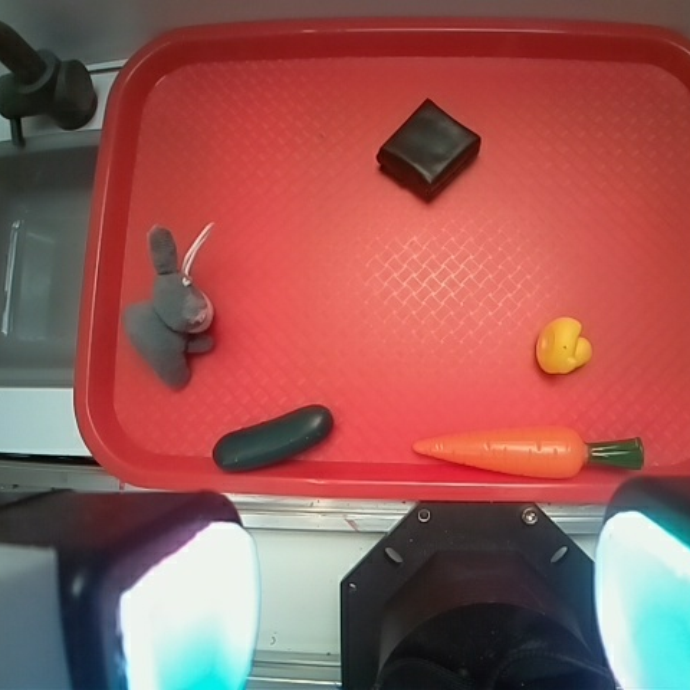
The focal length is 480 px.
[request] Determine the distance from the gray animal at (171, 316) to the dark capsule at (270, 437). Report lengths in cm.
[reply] ~9.1cm
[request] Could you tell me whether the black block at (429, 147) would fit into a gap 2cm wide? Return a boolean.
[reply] false
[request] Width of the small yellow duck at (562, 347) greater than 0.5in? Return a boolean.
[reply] true
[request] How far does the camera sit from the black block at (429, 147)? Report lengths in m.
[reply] ~0.288m
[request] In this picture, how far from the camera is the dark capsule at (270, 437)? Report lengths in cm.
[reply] ~27.5cm
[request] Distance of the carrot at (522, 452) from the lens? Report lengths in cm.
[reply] ~27.2cm
